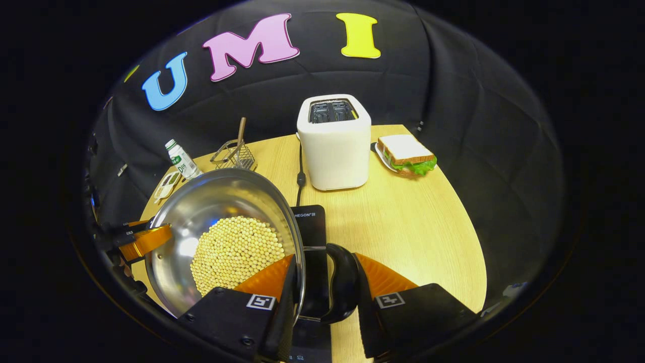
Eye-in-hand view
If someone named the wrong side of the toaster at x=325, y=132 for the bottle at x=184, y=168 from the camera's view, which side would a correction say: left or right? left
After turning the image a quarter turn counterclockwise, would the toaster at x=325, y=132 sit below or above the bottle at x=184, y=168? above
If this image loads line by line from the top down, which of the black induction cooktop at x=316, y=303 or the toaster at x=325, y=132 appears on screen first? the toaster
